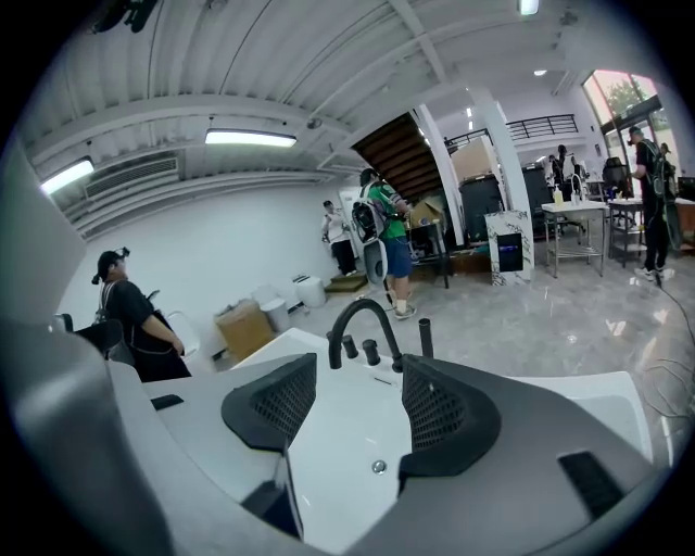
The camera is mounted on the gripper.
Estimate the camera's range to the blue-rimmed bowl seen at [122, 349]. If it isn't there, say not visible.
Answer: not visible
How much distance lies between the surface at [346, 354] and the surface at [351, 177], point to point?
Answer: 5.35 m.
Depth estimate for the surface at [450, 181], please.
Answer: 2.12 m.
Give a pixel on a faucet, and its distance along the optical axis in meters. If it isn't there, say not visible.
Answer: [338, 335], 0.30 m
